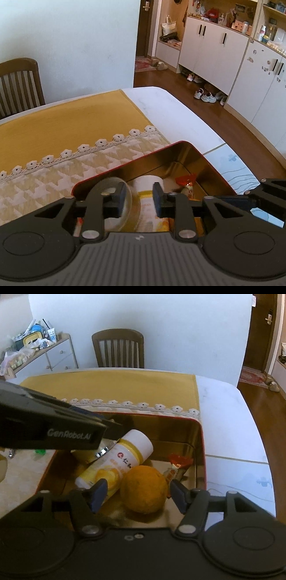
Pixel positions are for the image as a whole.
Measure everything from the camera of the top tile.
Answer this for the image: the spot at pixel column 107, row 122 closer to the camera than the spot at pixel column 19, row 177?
No
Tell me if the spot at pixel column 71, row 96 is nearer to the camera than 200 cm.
Yes
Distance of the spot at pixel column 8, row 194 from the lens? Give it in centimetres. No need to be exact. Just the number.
20
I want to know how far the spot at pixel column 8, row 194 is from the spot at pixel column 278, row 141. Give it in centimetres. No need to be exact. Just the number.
202
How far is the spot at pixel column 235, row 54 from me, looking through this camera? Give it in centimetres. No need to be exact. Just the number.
143
